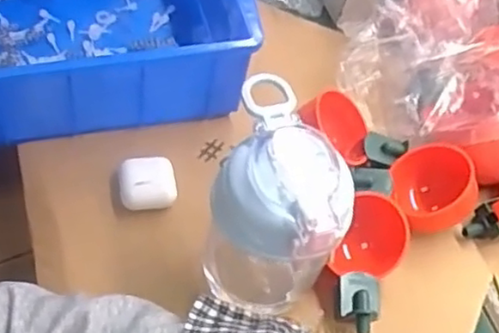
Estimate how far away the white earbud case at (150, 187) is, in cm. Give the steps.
Edges: (117, 184), (176, 184)
Real span ≈ 4.6 cm
Span in pixels = 176 - 117 = 59 px
Focal length ≈ 640 px
Distance from the camera = focal length * real span / span in pixels = 640 * 4.6 / 59 = 49.9 cm
